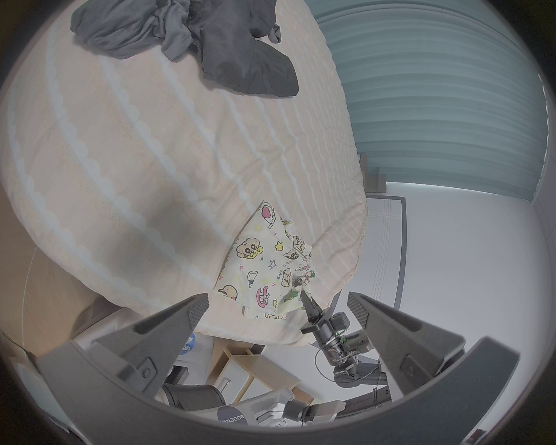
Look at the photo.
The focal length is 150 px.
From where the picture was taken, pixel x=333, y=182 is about 0.664m away.
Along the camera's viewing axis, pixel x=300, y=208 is 0.439m out.
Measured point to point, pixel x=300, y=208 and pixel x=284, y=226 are 0.119m apart.
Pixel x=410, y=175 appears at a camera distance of 1.285m.
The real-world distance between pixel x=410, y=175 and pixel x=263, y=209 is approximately 1.865m.
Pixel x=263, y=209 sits 0.297m from the camera.
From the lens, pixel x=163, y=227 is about 0.168m away.
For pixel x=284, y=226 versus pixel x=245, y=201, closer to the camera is pixel x=245, y=201.
